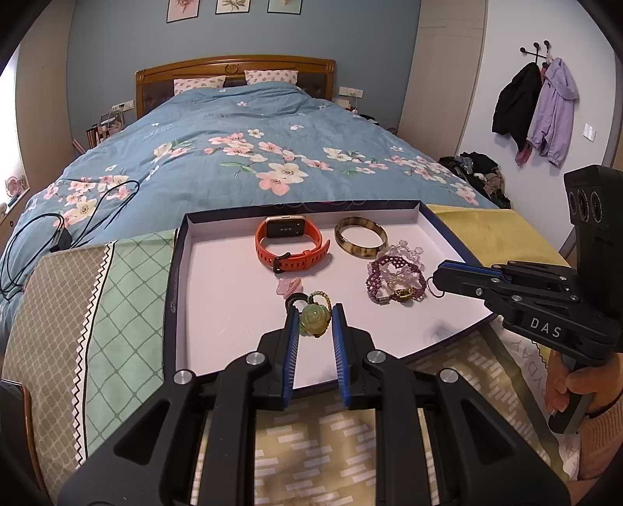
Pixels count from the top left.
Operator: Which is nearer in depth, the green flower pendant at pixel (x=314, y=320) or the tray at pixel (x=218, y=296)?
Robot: It's the green flower pendant.
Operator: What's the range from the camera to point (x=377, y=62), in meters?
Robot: Depth: 1.797 m.
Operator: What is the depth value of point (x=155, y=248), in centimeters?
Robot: It's 22.1 cm away.
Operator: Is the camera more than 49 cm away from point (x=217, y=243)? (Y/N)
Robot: N
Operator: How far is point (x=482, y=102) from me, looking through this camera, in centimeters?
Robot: About 126.8 cm from the camera.
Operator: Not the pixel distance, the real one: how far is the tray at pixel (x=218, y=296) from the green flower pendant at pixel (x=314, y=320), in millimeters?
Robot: It comes to 107 mm.
